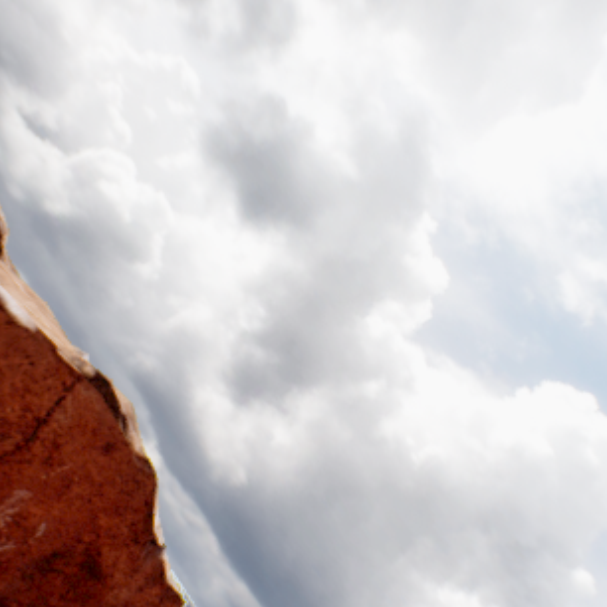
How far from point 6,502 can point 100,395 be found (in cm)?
343

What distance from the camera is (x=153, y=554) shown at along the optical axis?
22.1 metres

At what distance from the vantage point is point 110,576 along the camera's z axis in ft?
68.5

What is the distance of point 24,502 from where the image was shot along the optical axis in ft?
55.5

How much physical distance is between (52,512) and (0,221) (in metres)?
48.7

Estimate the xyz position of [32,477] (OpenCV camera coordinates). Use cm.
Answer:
(-676, 441, 1666)

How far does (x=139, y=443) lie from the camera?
62.6 feet

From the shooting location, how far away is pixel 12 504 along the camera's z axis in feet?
55.0

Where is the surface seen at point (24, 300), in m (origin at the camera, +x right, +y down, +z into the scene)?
(-7.43, -0.04, 17.94)

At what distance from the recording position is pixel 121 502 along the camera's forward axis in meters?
19.3

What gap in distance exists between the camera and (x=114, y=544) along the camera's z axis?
65.8 feet

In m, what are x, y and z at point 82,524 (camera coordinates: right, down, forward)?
(-6.24, 6.35, 18.67)

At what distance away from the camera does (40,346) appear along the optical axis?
1521cm

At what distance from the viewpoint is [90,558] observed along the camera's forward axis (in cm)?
1985
